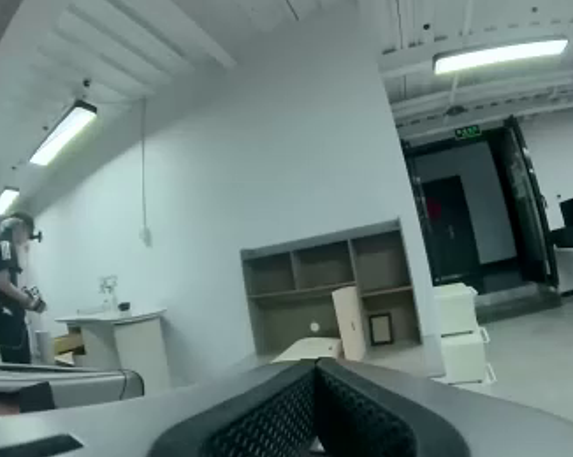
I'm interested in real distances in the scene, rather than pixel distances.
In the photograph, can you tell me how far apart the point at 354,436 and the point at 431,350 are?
116.6 cm

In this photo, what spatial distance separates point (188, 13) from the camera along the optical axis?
1347 millimetres

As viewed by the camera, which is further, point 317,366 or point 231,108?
point 231,108

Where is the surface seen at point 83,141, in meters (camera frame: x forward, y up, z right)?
(2.687, 0.990, -2.384)

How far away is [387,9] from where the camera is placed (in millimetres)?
1577

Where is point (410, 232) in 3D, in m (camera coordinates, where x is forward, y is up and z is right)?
(1.243, -0.023, 0.621)

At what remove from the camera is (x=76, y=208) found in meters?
2.620

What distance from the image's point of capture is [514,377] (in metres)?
1.454

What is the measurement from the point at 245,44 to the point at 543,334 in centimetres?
384.7

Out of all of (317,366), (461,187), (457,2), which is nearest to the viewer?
(317,366)

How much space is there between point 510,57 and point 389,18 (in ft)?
3.357

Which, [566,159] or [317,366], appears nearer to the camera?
[317,366]

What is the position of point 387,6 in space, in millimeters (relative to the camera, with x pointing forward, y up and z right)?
(1540, 1674, 705)

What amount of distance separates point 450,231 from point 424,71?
2.640 meters

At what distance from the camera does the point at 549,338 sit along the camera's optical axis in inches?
68.93

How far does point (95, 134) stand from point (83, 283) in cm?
159.6

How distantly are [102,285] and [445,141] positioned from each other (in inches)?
179.36

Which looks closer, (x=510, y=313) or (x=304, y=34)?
(x=304, y=34)

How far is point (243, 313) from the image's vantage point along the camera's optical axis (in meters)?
1.614

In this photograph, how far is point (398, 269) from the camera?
4.093 ft

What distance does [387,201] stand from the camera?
1.303 metres

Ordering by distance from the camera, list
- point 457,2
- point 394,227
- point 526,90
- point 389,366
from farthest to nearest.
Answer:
point 526,90 → point 457,2 → point 394,227 → point 389,366

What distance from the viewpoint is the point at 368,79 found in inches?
54.73
